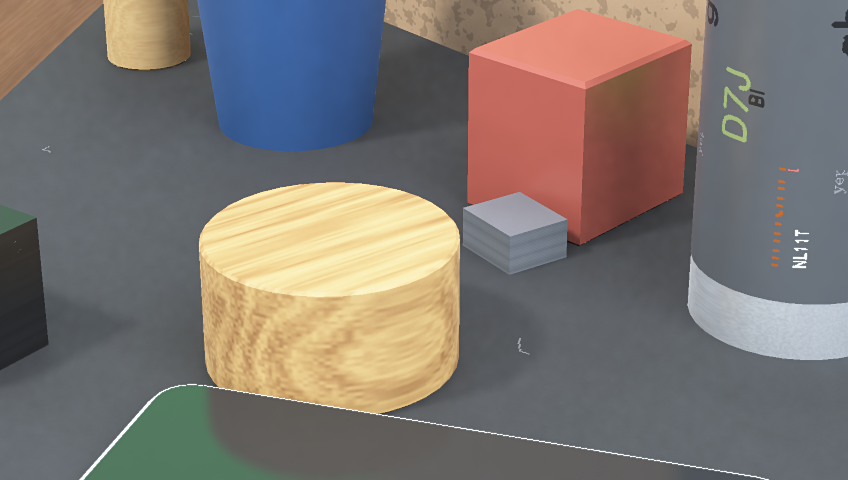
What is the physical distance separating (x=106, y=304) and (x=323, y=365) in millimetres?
83

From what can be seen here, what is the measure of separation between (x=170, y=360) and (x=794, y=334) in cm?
14.9

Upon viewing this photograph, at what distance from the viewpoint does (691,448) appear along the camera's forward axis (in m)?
0.440

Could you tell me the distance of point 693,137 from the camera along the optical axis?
1.948 feet

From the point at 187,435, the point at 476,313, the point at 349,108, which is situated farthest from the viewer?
the point at 349,108

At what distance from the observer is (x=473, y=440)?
0.428 metres

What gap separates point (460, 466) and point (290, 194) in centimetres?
9.7

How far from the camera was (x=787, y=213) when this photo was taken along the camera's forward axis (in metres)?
0.461

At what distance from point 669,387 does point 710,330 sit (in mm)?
29

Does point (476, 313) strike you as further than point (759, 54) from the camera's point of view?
Yes

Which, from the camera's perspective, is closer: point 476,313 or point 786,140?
point 786,140

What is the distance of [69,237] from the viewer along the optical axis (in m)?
0.538

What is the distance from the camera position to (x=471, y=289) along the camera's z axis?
510mm

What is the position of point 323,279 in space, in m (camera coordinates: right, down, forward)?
(-0.022, 0.009, 0.443)

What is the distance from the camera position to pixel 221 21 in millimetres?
577

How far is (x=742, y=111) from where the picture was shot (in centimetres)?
45.8

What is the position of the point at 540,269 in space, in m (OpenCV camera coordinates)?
(0.031, 0.008, 0.520)
